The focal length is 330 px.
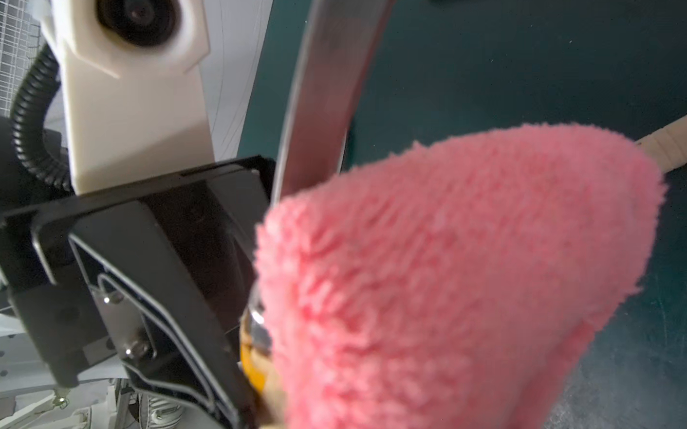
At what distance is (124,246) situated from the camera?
98 millimetres

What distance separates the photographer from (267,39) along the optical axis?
26.84 inches

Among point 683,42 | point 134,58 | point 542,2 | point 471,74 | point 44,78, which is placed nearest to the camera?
point 134,58

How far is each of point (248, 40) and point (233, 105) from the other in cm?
12.9

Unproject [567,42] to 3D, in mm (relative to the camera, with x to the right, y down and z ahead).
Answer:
(175, -125, 248)

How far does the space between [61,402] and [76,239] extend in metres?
1.468

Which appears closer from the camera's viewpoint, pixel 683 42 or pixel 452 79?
pixel 683 42

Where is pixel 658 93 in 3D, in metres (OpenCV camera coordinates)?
(0.204, -0.073, 0.204)

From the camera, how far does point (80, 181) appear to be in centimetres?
11.0

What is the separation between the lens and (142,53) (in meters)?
0.096

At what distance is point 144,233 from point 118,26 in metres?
0.054

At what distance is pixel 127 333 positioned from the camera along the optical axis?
0.115 metres

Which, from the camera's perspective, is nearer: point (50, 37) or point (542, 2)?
point (50, 37)

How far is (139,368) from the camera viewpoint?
0.115 meters

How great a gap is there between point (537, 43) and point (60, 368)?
35.0cm

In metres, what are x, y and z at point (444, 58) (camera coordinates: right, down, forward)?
(0.105, -0.151, 0.334)

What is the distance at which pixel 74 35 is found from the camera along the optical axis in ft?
0.282

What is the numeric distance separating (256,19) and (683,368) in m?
0.776

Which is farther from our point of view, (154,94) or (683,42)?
(683,42)

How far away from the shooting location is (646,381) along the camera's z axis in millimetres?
195

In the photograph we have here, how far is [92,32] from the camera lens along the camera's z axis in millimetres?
87

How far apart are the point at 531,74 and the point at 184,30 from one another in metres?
0.271

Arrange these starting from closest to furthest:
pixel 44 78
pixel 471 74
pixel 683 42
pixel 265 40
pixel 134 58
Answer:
1. pixel 134 58
2. pixel 44 78
3. pixel 683 42
4. pixel 471 74
5. pixel 265 40
